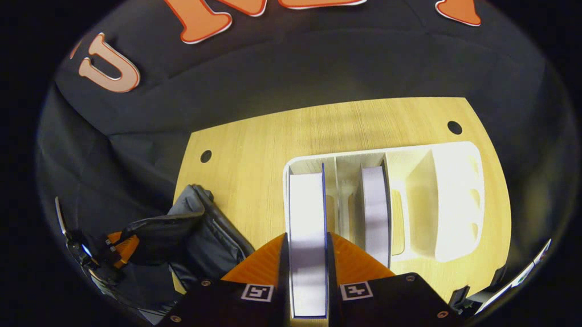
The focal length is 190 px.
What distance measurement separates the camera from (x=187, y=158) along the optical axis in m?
0.709

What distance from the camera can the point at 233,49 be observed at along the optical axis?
0.330 m

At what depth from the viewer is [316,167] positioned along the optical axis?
322 millimetres

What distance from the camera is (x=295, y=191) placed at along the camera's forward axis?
0.504 feet

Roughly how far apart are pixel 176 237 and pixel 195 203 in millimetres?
145

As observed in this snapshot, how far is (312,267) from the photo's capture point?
0.118m

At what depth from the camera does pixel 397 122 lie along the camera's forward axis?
0.460 meters

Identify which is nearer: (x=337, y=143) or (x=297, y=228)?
(x=297, y=228)

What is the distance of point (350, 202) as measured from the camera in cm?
40.7

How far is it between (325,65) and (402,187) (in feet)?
1.275

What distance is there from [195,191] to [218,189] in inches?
3.42

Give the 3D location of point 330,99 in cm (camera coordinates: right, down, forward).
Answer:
(12.3, -23.0, 54.3)

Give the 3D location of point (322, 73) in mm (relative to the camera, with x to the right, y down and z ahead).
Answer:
(79, -268, 425)

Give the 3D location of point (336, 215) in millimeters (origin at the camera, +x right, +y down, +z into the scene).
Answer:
(105, 138, 407)

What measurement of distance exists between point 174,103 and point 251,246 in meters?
0.570

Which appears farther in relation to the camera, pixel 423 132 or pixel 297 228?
pixel 423 132

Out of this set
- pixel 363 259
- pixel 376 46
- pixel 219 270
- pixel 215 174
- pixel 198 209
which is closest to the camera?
pixel 363 259

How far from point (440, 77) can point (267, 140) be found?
0.614 m

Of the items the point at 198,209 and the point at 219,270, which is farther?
the point at 198,209

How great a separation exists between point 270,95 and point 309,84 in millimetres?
125

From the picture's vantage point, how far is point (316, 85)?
1.567 ft

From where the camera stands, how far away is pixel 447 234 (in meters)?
0.193

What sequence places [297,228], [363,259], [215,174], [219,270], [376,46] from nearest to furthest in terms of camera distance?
[363,259]
[297,228]
[376,46]
[219,270]
[215,174]
